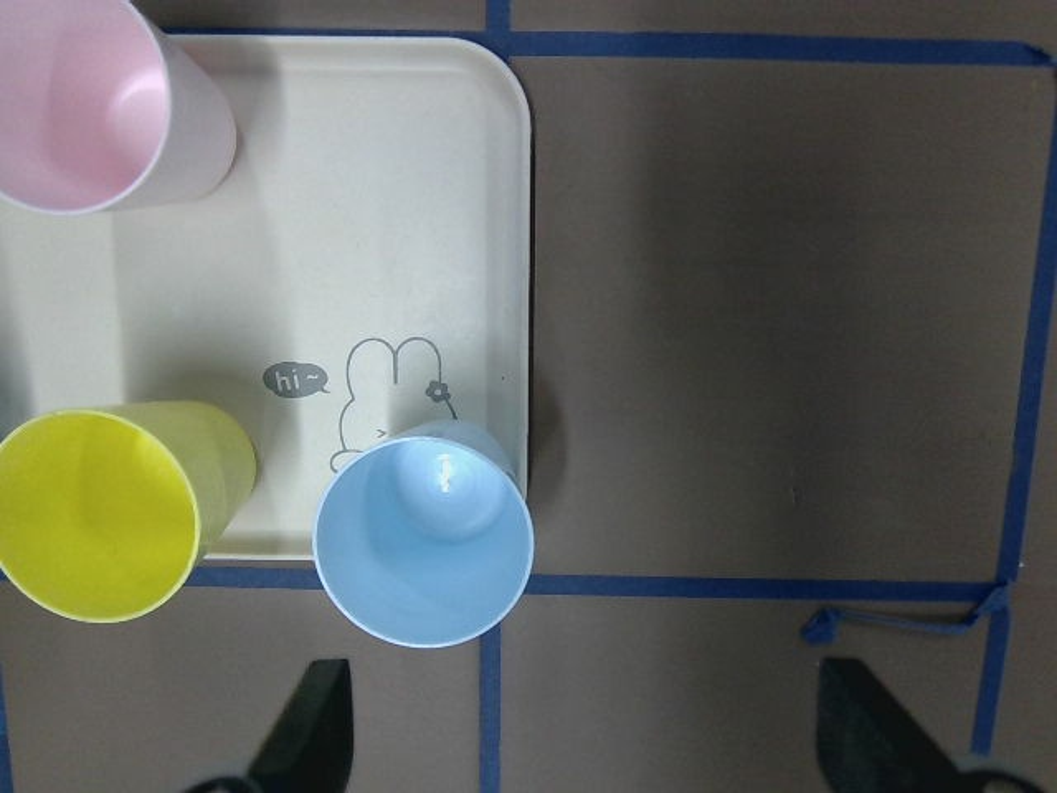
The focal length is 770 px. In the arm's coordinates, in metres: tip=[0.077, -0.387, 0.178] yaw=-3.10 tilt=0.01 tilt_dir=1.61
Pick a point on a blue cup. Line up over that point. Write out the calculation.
Blue cup: at (423, 524)
Going straight down, the gripper lands at: (563, 472)
Gap right in the picture ≈ -0.064 m
Gap up in the picture ≈ -0.021 m
Picture right, in the arm's axes = (cos(yaw), sin(yaw)) = (cos(-3.10), sin(-3.10)) = (-0.999, -0.042)
Picture up, in the arm's axes = (-sin(yaw), cos(yaw)) = (0.042, -0.999)
Move = gap right * picture right + gap up * picture up = -0.064 * (-0.999, -0.042) + (-0.021) * (0.042, -0.999) = (0.063, 0.024) m
Goal = tip + move = (0.077, -0.387) + (0.063, 0.024) = (0.140, -0.363) m
Length of the move = sqrt(0.063^2 + 0.024^2) = 0.067 m
Lined up before moving (within 0.02 m)? 0.067 >= 0.02, so no
